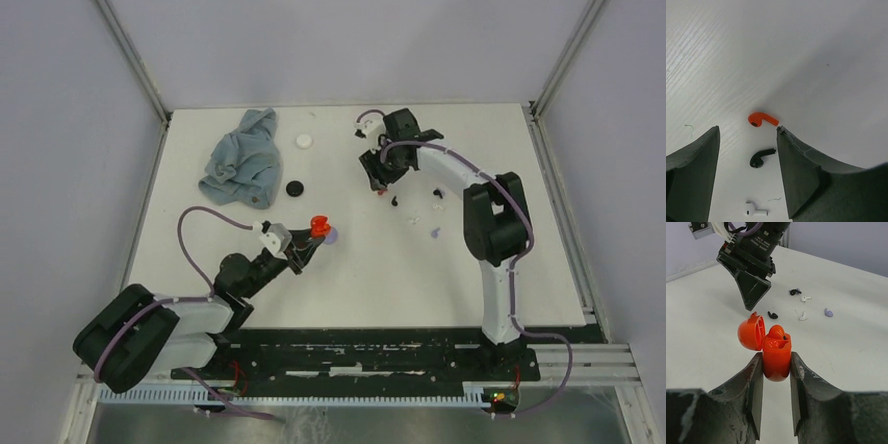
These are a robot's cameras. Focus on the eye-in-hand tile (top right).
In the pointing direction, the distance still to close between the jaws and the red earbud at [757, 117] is 0.032 m.
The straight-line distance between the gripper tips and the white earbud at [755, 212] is 0.137 m.
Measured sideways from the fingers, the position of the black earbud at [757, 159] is 0.009 m right.
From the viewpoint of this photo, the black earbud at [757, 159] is 0.203 m away.
